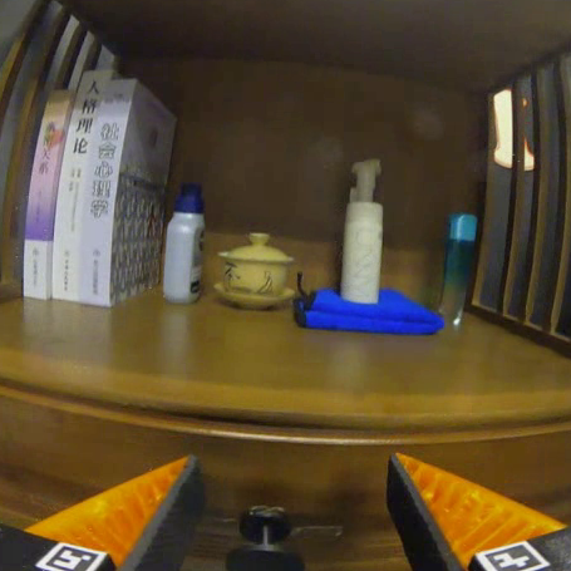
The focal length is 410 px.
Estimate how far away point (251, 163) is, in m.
0.511
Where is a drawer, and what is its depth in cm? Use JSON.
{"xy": [284, 472], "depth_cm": 17.5}
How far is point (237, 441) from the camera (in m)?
0.173
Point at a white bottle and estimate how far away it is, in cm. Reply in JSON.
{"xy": [185, 247], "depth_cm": 40.0}
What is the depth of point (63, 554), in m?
0.062
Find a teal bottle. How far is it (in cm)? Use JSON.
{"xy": [459, 260], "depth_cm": 45.3}
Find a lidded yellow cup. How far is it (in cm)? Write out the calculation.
Position in the image: (255, 272)
Opposite edges: (220, 271), (294, 271)
Size in pixels = 294 - 220 = 74 px
Real size ≈ 7.7 cm
Distance from the camera = focal length × real size / size in pixels = 410 × 7.7 / 74 = 42.7 cm
